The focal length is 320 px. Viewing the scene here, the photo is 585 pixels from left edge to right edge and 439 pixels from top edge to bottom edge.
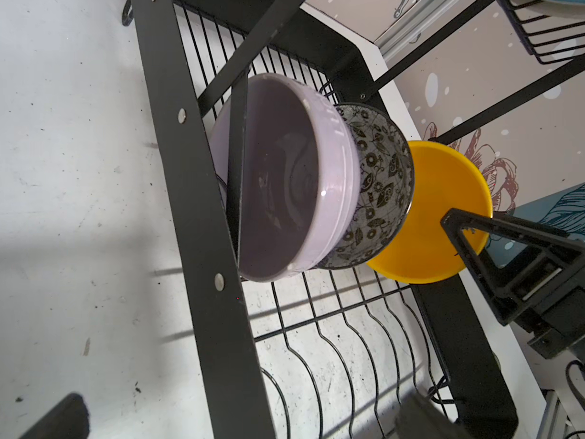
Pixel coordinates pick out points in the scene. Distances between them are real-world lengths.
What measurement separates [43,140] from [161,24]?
0.331ft

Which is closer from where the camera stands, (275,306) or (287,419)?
(287,419)

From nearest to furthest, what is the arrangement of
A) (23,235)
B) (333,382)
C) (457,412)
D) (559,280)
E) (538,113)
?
(23,235) → (559,280) → (333,382) → (457,412) → (538,113)

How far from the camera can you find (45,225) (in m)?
0.158

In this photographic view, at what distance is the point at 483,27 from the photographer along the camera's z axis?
693 millimetres

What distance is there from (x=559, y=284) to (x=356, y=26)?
65.1 centimetres

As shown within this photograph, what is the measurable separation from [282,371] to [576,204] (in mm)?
623

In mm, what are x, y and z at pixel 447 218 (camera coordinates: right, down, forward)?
(118, 0, 277)

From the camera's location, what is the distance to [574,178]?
62.1 cm

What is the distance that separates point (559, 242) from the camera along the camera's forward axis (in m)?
0.235

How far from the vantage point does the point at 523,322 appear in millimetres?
252

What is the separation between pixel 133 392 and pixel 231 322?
7.4 cm

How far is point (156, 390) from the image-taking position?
0.560 ft

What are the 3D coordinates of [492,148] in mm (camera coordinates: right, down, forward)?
(375, -128, 693)

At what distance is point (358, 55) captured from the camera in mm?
421

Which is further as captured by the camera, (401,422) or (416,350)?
(416,350)

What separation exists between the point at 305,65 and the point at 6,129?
0.351 metres

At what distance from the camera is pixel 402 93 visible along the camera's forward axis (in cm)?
80.0

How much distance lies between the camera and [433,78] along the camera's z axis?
29.71 inches

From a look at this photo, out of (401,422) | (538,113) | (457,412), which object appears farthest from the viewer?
(538,113)

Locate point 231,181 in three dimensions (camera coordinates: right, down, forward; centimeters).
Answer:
(-3.2, -1.8, 16.3)

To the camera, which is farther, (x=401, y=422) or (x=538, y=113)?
(x=538, y=113)

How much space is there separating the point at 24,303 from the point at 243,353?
111 millimetres
